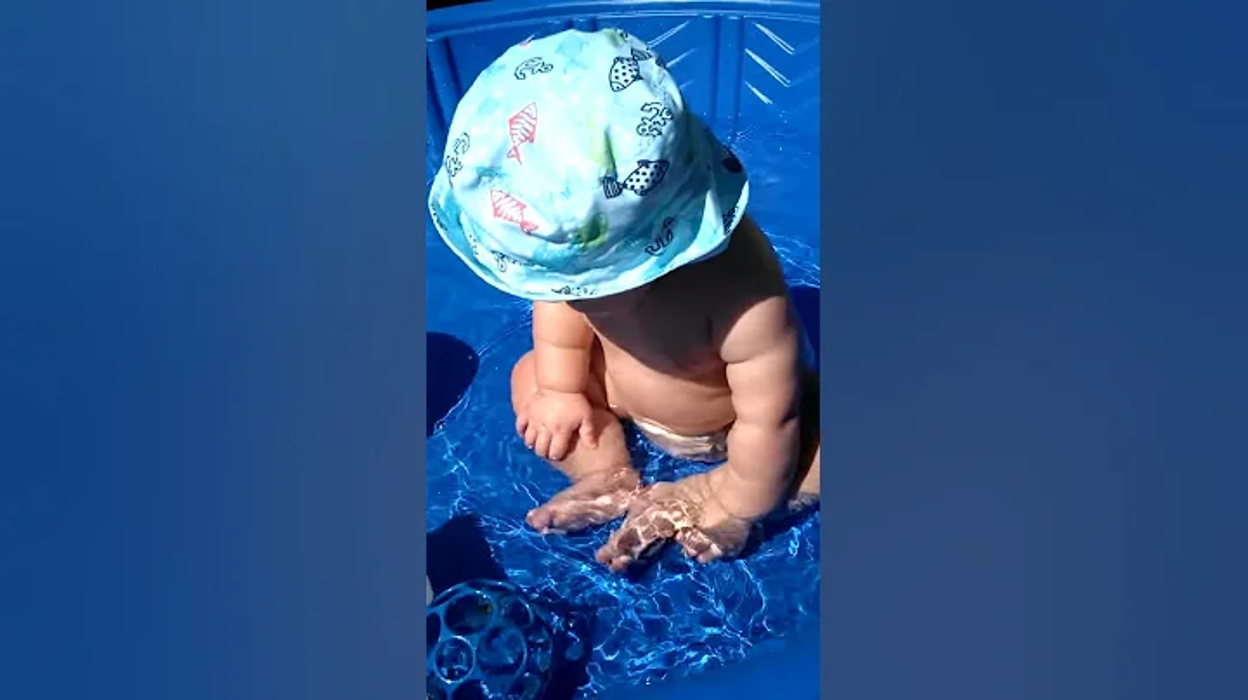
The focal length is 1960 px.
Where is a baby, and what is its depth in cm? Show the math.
Location: (633, 295)
Edges: (529, 45), (732, 555)
Apparent size = sqrt((732 - 529)^2 + (555 - 45)^2) = 549 px
Real size: about 46.2 cm
Depth = focal length * real size / apparent size = 1960 * 46.2 / 549 = 164.9 cm
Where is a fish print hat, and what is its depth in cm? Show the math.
Location: (581, 172)
Edges: (442, 165), (747, 182)
Apparent size = sqrt((747 - 442)^2 + (182 - 165)^2) = 305 px
Real size: about 23.4 cm
Depth = focal length * real size / apparent size = 1960 * 23.4 / 305 = 150.4 cm
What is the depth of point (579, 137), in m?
1.467
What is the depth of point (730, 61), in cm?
213.0
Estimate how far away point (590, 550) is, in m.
1.839
